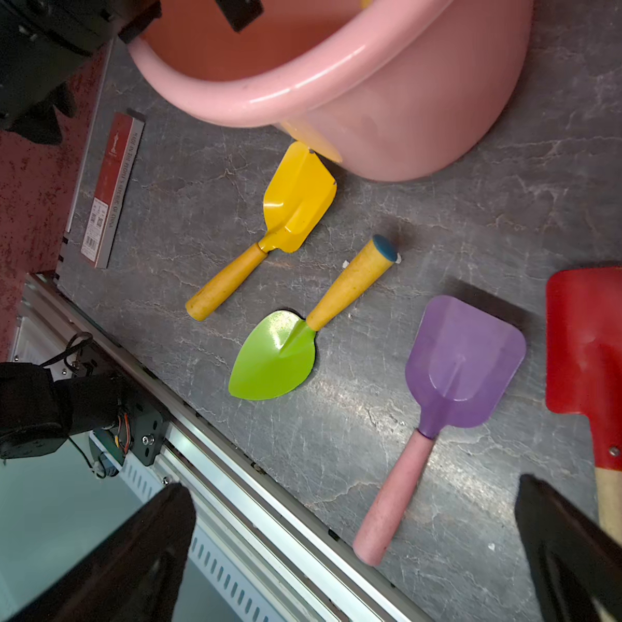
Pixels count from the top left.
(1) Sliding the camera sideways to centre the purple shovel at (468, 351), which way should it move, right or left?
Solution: Right
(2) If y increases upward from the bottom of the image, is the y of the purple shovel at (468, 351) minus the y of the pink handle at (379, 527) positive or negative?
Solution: Positive
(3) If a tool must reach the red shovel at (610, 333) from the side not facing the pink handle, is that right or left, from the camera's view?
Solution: Right
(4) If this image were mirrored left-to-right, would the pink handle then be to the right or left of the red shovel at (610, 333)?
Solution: Right
